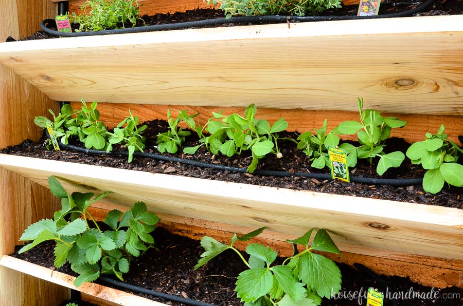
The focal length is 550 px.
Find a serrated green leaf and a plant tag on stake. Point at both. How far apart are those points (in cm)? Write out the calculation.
Serrated green leaf: at (319, 274), depth ≈ 113.0 cm
Plant tag on stake: at (338, 164), depth ≈ 108.3 cm
Gap across the image ≈ 22.9 cm
Depth gap = 113.0 - 108.3 = 4.7 cm
Straight-line distance = √(gap across the image² + depth gap²) = √(22.9² + 4.7²) = 23.4 cm
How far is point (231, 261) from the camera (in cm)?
141.7
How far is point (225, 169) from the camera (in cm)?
120.2
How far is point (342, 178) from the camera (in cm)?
109.5
